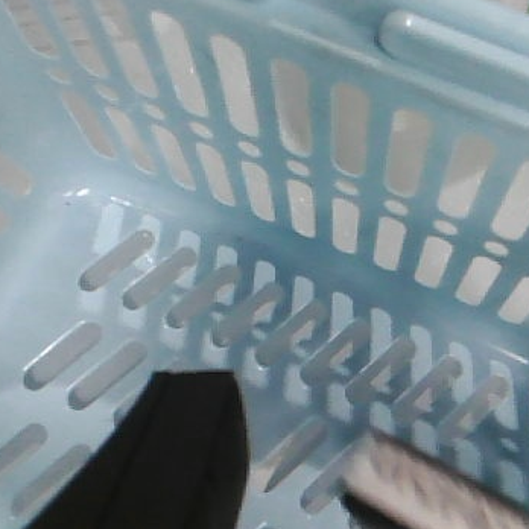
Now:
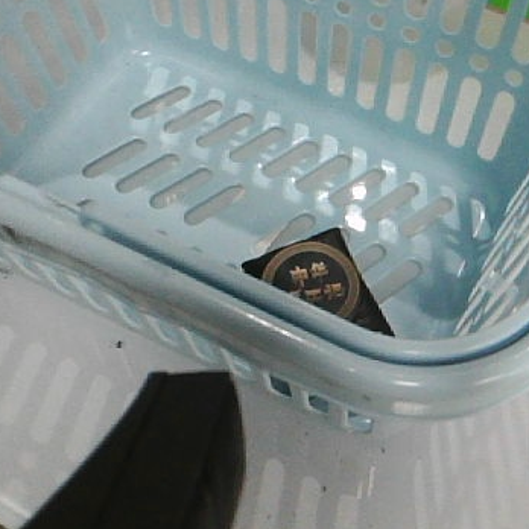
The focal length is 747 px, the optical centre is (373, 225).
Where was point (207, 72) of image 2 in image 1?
[172, 210]
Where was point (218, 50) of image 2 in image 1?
[182, 189]
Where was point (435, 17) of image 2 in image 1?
[483, 221]
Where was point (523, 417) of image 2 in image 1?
out of view
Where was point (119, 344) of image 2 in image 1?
out of view
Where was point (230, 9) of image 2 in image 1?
[190, 160]
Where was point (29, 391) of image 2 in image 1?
out of view
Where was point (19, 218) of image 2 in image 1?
out of view
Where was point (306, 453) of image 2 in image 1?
out of view
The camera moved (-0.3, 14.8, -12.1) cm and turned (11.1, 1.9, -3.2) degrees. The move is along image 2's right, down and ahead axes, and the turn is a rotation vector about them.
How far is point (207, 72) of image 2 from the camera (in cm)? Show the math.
Match in image 1: (172, 210)
Lens distortion: small
Corrected for the turn = (172, 210) rotated by (-11.1, -1.9, 3.2) degrees = (139, 344)
Parallax in y = 344 - 72 = 272 px
Pixels from centre = 344 - 225 = 119 px
Depth = (focal length * move down - pixels from centre * move ahead) / parallax = (747 * 14.8 - 119 * (-12.1)) / 272 = (11055.6 - (-1439.9)) / 272 = 12495.5 / 272 = 45.9 cm
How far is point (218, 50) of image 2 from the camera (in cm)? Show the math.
Match in image 1: (182, 189)
Lens distortion: small
Corrected for the turn = (182, 189) rotated by (-11.1, -1.9, 3.2) degrees = (152, 323)
Parallax in y = 323 - 50 = 273 px
Pixels from centre = 323 - 225 = 98 px
Depth = (focal length * move down - pixels from centre * move ahead) / parallax = (747 * 14.8 - 98 * (-12.1)) / 273 = (11055.6 - (-1185.8)) / 273 = 12241.4 / 273 = 44.8 cm
